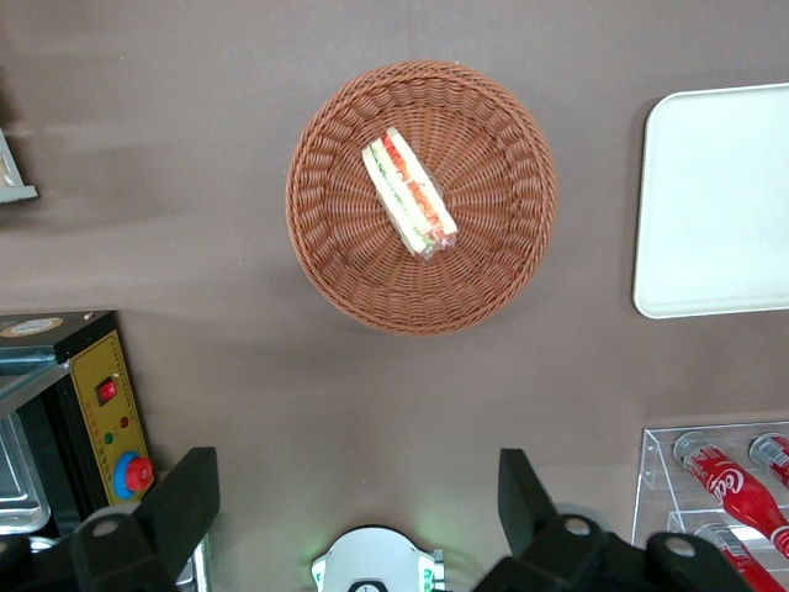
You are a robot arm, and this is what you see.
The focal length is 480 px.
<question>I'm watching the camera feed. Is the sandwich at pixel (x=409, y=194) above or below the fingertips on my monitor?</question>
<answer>above</answer>
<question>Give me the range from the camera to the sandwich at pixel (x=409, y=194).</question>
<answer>about 467 mm</answer>
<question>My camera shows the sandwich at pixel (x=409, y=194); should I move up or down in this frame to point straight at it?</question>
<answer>up</answer>
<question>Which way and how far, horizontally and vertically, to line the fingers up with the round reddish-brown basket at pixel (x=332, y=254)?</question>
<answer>63 mm left; 41 mm up</answer>
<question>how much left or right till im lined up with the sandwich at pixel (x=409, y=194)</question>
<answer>26 mm right</answer>
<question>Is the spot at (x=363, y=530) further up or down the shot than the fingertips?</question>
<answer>down</answer>
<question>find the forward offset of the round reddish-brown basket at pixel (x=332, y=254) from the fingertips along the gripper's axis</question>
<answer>about 416 mm</answer>
